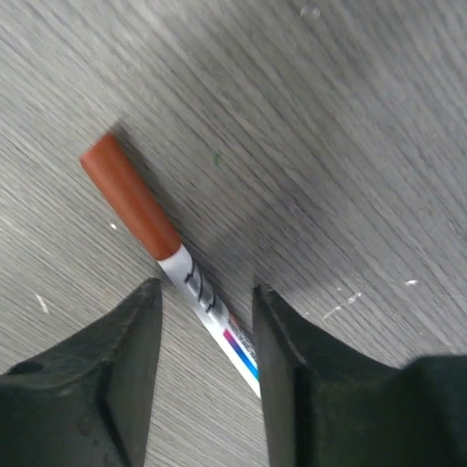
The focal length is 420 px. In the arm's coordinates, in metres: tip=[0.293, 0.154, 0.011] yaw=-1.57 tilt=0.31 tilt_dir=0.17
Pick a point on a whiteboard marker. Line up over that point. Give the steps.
Whiteboard marker: pixel (109, 169)
Spot straight below the gripper: (206, 289)
Gap right in the picture ≈ -0.028 m
Gap up in the picture ≈ 0.047 m
Picture right, in the arm's axes = (cos(yaw), sin(yaw)) = (cos(-1.57), sin(-1.57)) = (0.001, -1.000)
Picture up, in the arm's axes = (-sin(yaw), cos(yaw)) = (1.000, 0.001)
Move = gap right · picture right + gap up · picture up = -0.028 · (0.001, -1.000) + 0.047 · (1.000, 0.001) = (0.047, 0.028) m
Target = tip + move = (0.293, 0.154) + (0.047, 0.028) = (0.340, 0.182) m
Distance to move = √(0.047² + 0.028²) = 0.055 m
Lined up before the move (within 0.02 m)? 0.055 ≥ 0.02, so no
